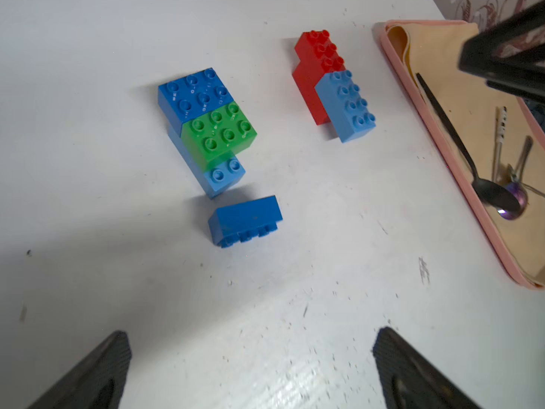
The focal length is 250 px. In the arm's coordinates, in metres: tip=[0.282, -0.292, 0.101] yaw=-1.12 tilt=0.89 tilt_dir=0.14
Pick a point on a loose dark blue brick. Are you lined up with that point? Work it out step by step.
Loose dark blue brick: pixel (245, 220)
Going straight down, the gripper lands at: (202, 322)
Gap right in the picture ~ 0.020 m
Gap up in the picture ~ 0.062 m
Picture right, in the arm's axes = (cos(yaw), sin(yaw)) = (cos(-1.12), sin(-1.12)) = (0.436, -0.900)
Picture up, in the arm's axes = (-sin(yaw), cos(yaw)) = (0.900, 0.436)
Move = gap right * picture right + gap up * picture up = 0.020 * (0.436, -0.900) + 0.062 * (0.900, 0.436) = (0.065, 0.009) m
New position = tip + move = (0.282, -0.292) + (0.065, 0.009) = (0.347, -0.283) m
Distance to move = sqrt(0.065**2 + 0.009**2) = 0.066 m
Lined up (within 0.02 m)? 0.066 >= 0.02, so no
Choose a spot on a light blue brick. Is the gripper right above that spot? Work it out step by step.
Light blue brick: pixel (330, 81)
Going straight down, the gripper lands at: (202, 322)
Gap right in the picture ~ 0.103 m
Gap up in the picture ~ 0.198 m
Picture right, in the arm's axes = (cos(yaw), sin(yaw)) = (cos(-1.12), sin(-1.12)) = (0.436, -0.900)
Picture up, in the arm's axes = (-sin(yaw), cos(yaw)) = (0.900, 0.436)
Move = gap right * picture right + gap up * picture up = 0.103 * (0.436, -0.900) + 0.198 * (0.900, 0.436) = (0.223, -0.006) m
New position = tip + move = (0.282, -0.292) + (0.223, -0.006) = (0.505, -0.298) m
Distance to move = sqrt(0.223**2 + (-0.006)**2) = 0.223 m
Lined up (within 0.02 m)? 0.223 >= 0.02, so no
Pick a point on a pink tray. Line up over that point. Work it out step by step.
Pink tray: pixel (392, 54)
Going straight down, the gripper lands at: (202, 322)
Gap right in the picture ~ 0.242 m
Gap up in the picture ~ 0.310 m
Picture right, in the arm's axes = (cos(yaw), sin(yaw)) = (cos(-1.12), sin(-1.12)) = (0.436, -0.900)
Picture up, in the arm's axes = (-sin(yaw), cos(yaw)) = (0.900, 0.436)
Move = gap right * picture right + gap up * picture up = 0.242 * (0.436, -0.900) + 0.310 * (0.900, 0.436) = (0.385, -0.083) m
New position = tip + move = (0.282, -0.292) + (0.385, -0.083) = (0.667, -0.375) m
Distance to move = sqrt(0.385**2 + (-0.083)**2) = 0.394 m
Lined up before moving (within 0.02 m)? 0.394 >= 0.02, so no
